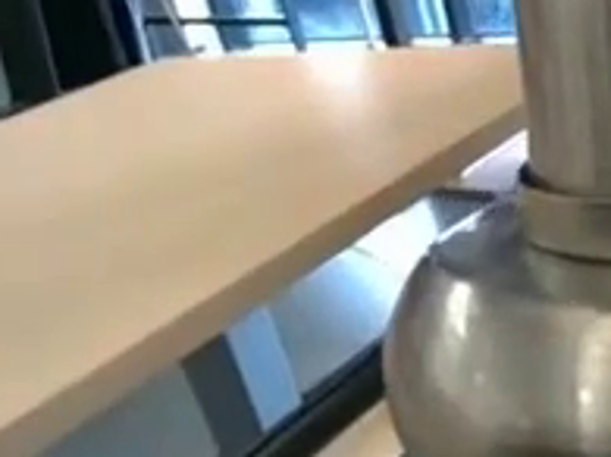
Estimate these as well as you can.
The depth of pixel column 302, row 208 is 72.9 cm.
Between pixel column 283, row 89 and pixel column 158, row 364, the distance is 53.2 cm.
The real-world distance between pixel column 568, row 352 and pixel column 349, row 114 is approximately 87.8 cm.
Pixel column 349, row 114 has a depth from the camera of 93.4 cm.
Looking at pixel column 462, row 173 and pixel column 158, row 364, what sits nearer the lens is pixel column 158, row 364.
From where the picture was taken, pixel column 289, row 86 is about 108.9 cm away.
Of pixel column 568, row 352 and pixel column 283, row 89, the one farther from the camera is pixel column 283, row 89.
